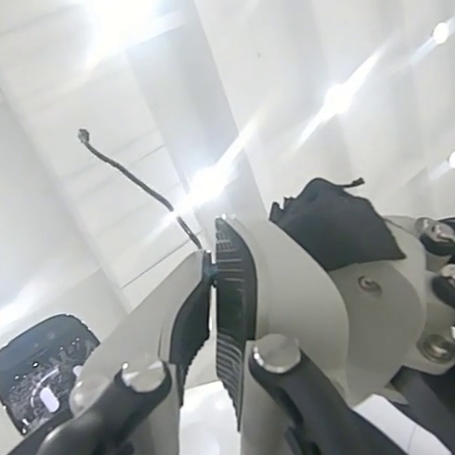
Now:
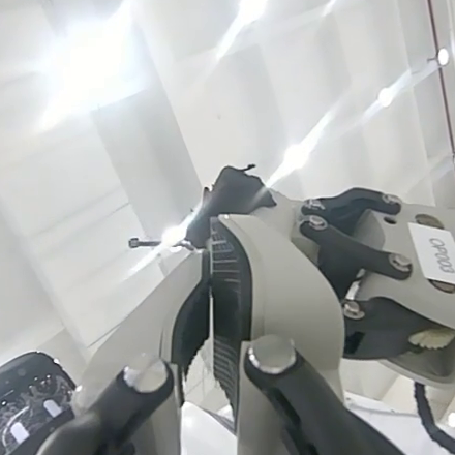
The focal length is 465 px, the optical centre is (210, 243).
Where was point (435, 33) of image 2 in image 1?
out of view
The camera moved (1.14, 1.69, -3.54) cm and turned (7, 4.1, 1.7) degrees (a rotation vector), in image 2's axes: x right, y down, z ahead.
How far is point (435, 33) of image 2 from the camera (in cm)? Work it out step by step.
Same point in image 1: out of view, so can't triangulate
Depth by eye ≈ 589.0 cm
